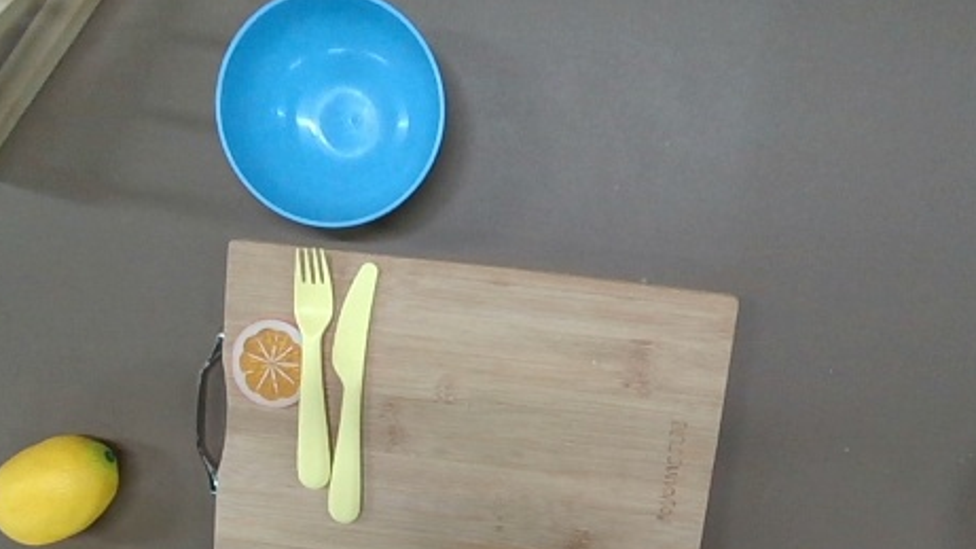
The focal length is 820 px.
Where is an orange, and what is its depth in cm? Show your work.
Position in the image: (265, 357)
Edges: (265, 321), (265, 405)
Size in the image = 405 - 321 = 84 px
Real size ≈ 5.6 cm
Depth = focal length · real size / size in the image = 820 · 5.6 / 84 = 54.7 cm
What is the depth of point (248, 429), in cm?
54.6
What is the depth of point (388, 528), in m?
0.552
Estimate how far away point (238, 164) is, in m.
0.483
